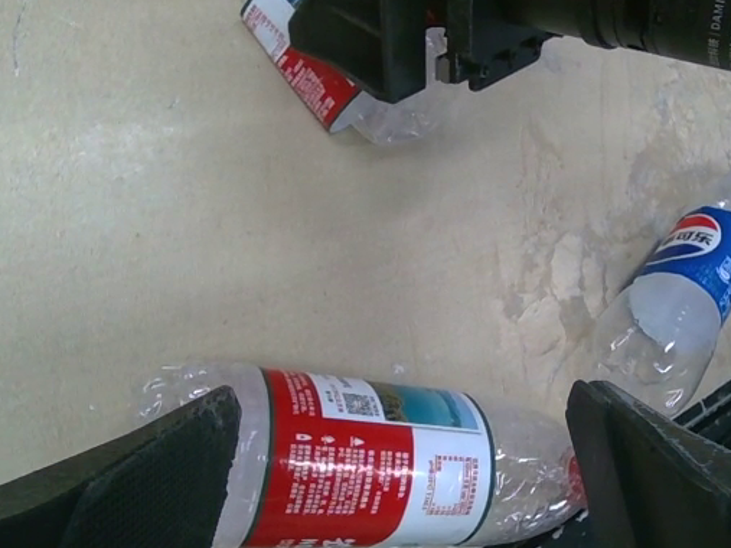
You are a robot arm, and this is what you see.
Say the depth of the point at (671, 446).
The point at (671, 446) lies at roughly 3.7 inches from the camera.
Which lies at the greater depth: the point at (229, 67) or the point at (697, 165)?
In terms of distance to the camera, between the point at (229, 67) and the point at (697, 165) the larger belongs to the point at (697, 165).
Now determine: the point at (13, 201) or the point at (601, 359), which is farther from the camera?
Comparing how far the point at (13, 201) and the point at (601, 359) are from the camera, the farther is the point at (601, 359).
